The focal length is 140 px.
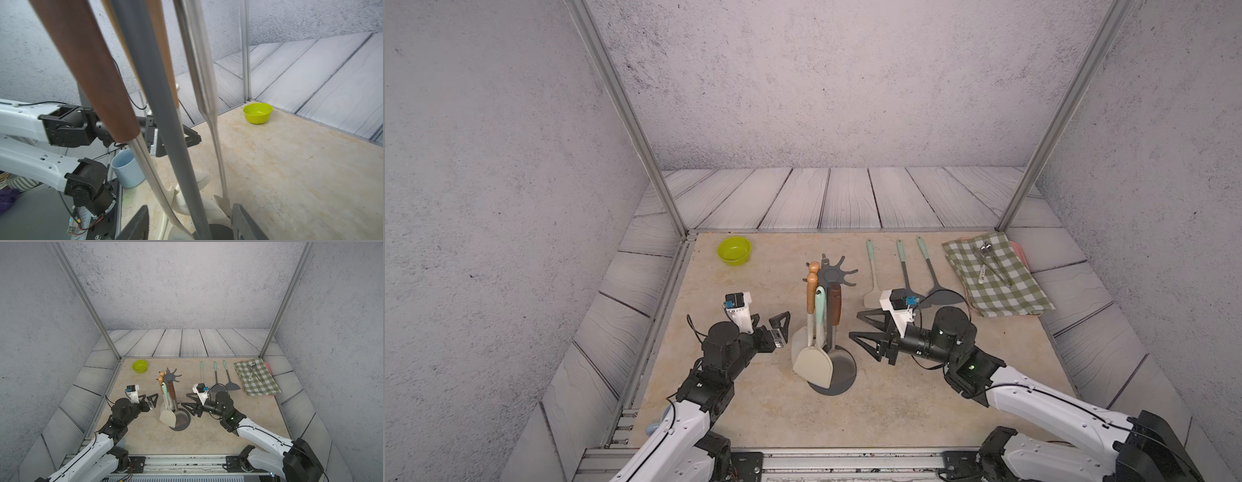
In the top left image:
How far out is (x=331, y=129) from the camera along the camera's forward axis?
0.45 m

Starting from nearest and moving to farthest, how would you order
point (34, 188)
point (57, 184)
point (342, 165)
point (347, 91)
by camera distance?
point (57, 184) < point (342, 165) < point (347, 91) < point (34, 188)

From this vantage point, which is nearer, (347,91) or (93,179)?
(93,179)

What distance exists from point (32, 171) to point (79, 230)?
18.4 cm

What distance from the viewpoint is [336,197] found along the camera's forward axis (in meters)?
0.29

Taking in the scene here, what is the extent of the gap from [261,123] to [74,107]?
0.59 metres

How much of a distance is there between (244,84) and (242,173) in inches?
20.52

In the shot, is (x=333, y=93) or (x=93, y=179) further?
(x=333, y=93)

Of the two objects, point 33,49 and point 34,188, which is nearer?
point 33,49

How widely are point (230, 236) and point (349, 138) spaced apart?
0.45 metres

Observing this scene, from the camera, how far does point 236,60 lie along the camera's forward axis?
2.428 feet

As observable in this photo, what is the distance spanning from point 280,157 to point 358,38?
0.36 meters

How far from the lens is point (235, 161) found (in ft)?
1.44

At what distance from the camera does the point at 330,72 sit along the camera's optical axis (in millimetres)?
455

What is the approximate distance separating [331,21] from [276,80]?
23.1 cm

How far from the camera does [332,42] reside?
1.442 feet

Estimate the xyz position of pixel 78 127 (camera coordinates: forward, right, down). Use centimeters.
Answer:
(26.5, -21.3, 1.3)

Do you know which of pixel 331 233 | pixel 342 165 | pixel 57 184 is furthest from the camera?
pixel 342 165

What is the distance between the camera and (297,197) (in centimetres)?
31.1

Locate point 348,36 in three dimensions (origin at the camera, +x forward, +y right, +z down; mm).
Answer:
(409, 446, -220)

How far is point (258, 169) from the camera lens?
0.39m

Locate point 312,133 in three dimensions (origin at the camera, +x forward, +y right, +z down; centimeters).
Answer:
(45.6, 39.7, 4.3)

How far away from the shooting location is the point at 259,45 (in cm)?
67.0
